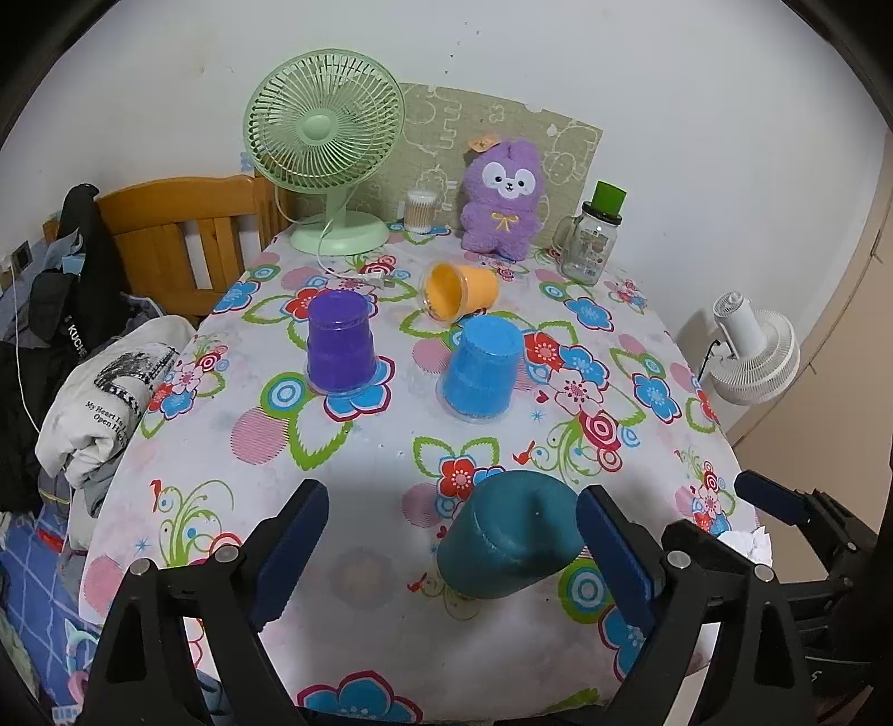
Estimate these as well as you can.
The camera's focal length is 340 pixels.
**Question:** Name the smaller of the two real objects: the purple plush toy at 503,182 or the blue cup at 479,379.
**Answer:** blue cup

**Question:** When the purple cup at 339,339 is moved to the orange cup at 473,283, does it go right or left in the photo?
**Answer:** right

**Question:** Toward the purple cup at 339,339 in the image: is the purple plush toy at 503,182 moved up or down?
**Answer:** down

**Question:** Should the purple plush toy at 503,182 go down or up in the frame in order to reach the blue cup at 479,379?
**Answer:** down

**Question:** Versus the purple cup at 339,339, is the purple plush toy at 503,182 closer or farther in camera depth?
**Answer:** farther

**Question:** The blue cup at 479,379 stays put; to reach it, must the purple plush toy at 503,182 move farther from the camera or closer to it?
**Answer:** closer

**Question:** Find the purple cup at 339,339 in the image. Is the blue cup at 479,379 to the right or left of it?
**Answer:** right

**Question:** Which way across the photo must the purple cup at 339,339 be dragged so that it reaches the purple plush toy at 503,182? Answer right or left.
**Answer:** right

